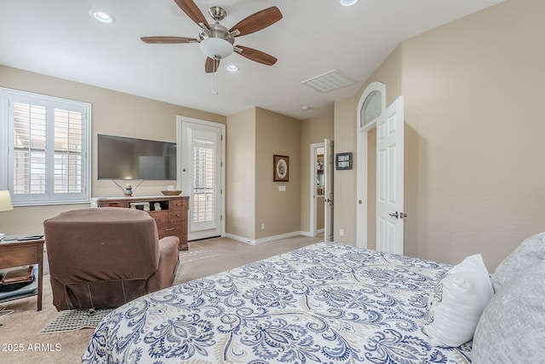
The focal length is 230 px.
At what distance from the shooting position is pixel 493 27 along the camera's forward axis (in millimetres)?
1923

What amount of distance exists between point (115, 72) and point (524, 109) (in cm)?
443

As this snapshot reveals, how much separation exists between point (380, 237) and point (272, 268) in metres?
1.70

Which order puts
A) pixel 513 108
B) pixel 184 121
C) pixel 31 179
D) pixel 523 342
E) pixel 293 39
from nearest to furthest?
pixel 523 342, pixel 513 108, pixel 293 39, pixel 31 179, pixel 184 121

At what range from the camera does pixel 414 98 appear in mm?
2361

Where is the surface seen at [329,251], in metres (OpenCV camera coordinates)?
(0.48, 0.57, 1.92)

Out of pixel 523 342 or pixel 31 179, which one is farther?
pixel 31 179

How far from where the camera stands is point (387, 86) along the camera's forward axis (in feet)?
9.16

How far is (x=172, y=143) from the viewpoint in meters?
4.45

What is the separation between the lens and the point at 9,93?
3.08 metres

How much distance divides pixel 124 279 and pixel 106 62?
2.67 m

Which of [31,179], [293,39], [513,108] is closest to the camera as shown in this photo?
[513,108]

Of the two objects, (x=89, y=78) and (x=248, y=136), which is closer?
(x=89, y=78)

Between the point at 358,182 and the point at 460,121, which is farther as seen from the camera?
the point at 358,182

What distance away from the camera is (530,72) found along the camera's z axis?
69.4 inches

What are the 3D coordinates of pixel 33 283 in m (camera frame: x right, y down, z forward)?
(-2.47, 1.05, 2.38)

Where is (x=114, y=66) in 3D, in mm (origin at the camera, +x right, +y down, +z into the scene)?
(-2055, -1507, 3004)

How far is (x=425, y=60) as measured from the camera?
2.29 m

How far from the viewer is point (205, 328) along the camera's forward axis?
2.92 ft

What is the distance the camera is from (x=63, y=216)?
1.75 m

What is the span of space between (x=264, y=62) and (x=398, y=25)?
132cm

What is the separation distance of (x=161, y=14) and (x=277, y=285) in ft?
7.98

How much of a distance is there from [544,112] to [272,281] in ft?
7.54
